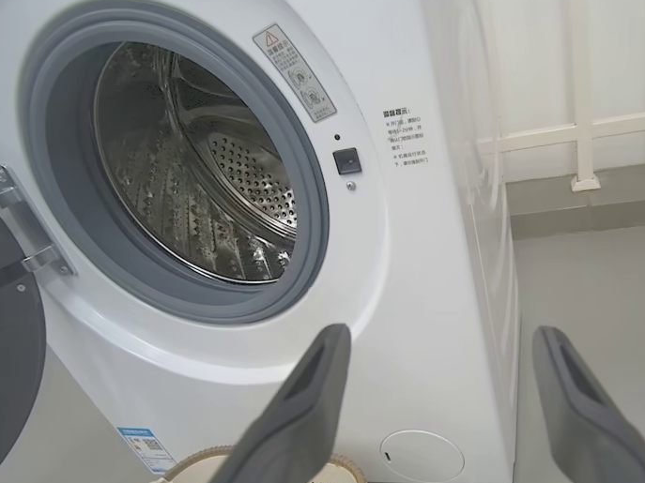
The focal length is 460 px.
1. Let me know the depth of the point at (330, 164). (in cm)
~42.2 cm
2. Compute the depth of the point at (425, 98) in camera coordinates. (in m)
~0.342 m
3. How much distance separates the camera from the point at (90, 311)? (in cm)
~63.2 cm
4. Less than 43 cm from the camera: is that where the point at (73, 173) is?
No
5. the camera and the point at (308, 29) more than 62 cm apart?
No
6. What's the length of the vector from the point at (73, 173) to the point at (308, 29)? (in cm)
~33.3 cm
